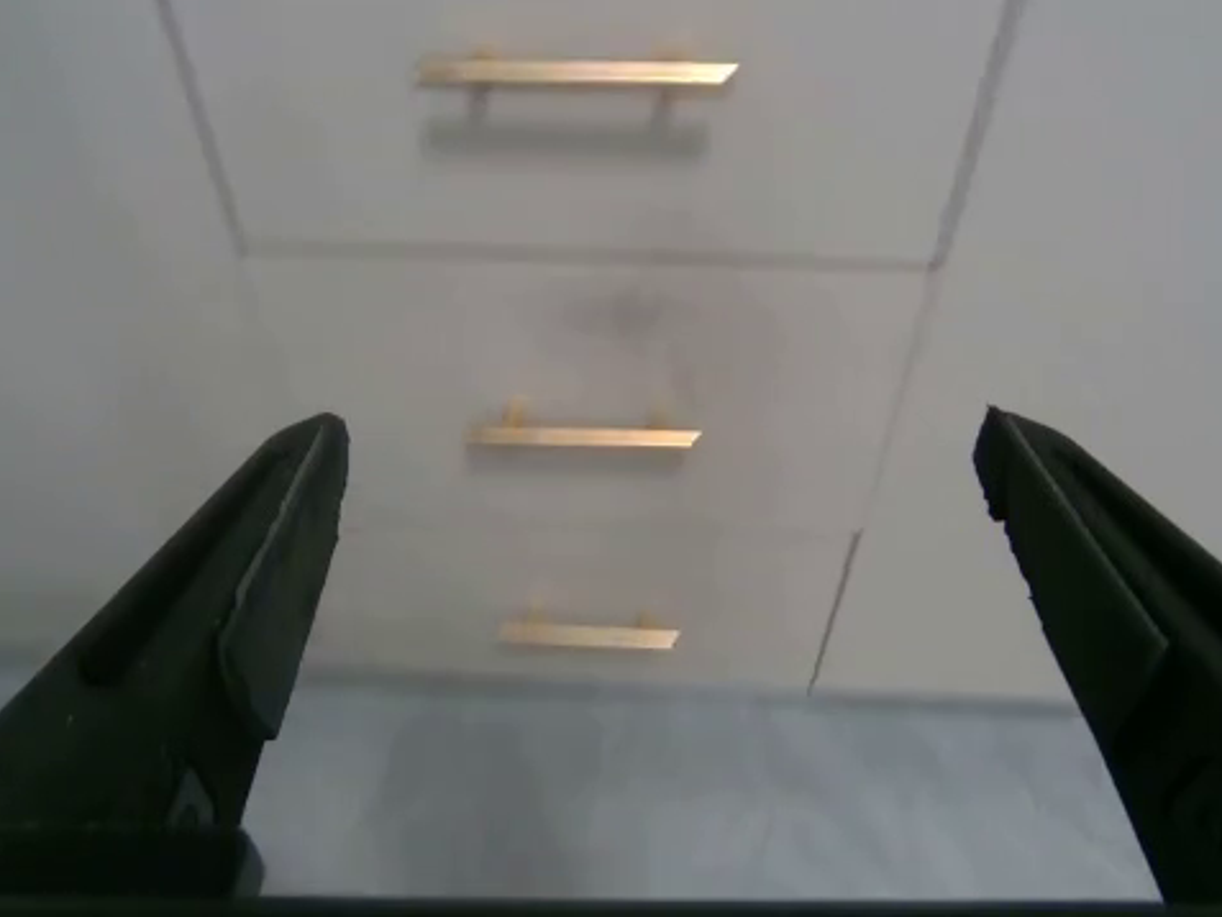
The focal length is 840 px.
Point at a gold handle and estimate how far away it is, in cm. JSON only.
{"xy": [441, 73], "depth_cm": 42.3}
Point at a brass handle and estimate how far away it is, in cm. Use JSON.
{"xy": [534, 633], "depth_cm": 77.9}
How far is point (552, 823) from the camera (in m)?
0.770
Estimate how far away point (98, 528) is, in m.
0.716
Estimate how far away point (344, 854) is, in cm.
76.7
